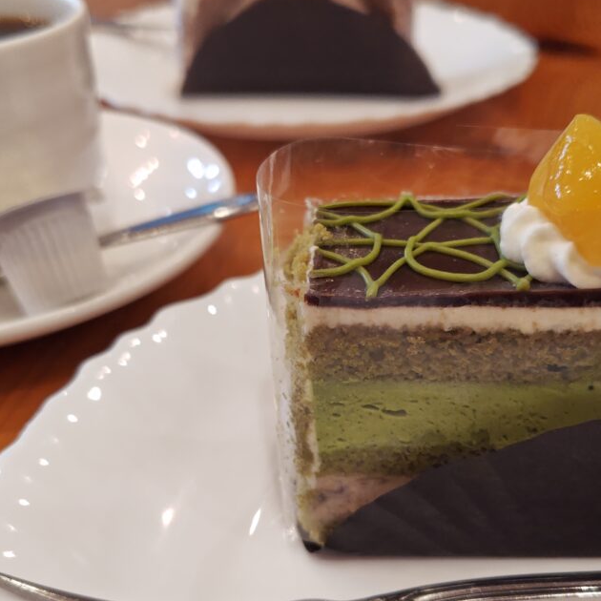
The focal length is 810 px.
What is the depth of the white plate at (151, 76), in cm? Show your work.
Opposite edges: (93, 70), (538, 59)
True span ≈ 19.6 cm
Apparent span = √((538 - 93)² + (70 - 59)²) = 445 px
Depth = focal length × true span / apparent span = 810 × 19.6 / 445 = 35.7 cm
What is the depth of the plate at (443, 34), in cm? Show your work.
Opposite edges: (95, 76), (537, 65)
True span ≈ 19.5 cm
Apparent span = √((537 - 95)² + (76 - 65)²) = 442 px
Depth = focal length × true span / apparent span = 810 × 19.5 / 442 = 35.7 cm
